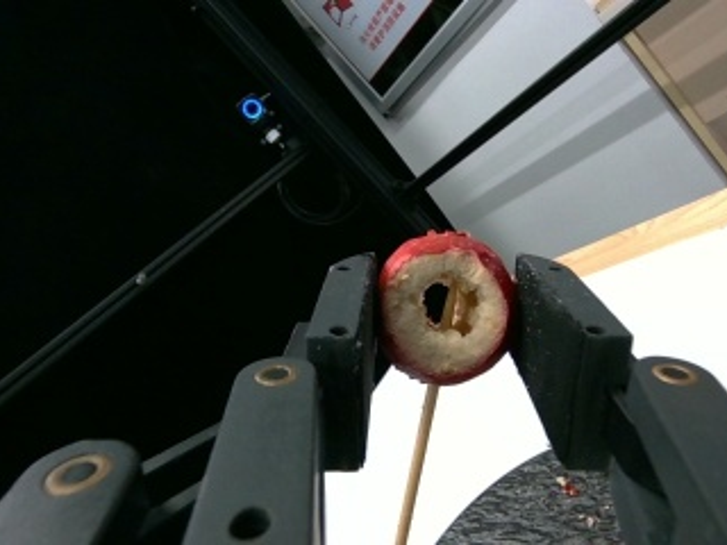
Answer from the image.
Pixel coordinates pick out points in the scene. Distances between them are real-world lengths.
point <666, 44> → point <441, 462> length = 1.33 m
point <239, 121> → point <153, 91> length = 0.25 m
point <537, 180> → point <276, 337> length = 0.98 m
camera depth of point <659, 507> = 0.06 m
camera range gap point <276, 337> over point <441, 462> = 1.07 m
